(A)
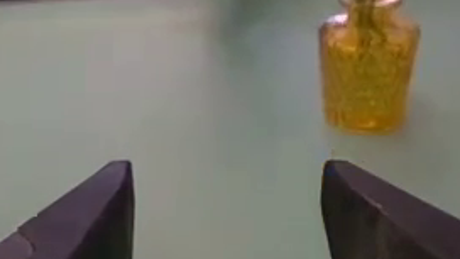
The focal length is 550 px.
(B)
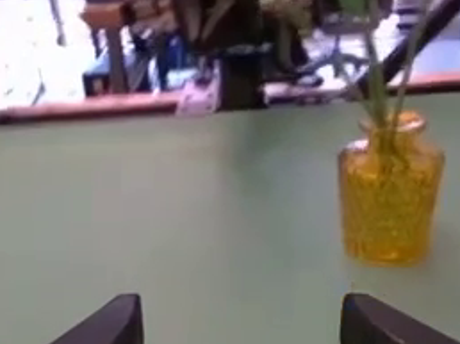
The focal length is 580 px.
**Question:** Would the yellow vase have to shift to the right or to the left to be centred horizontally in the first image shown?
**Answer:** Left.

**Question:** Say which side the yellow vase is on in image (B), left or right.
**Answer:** Right.

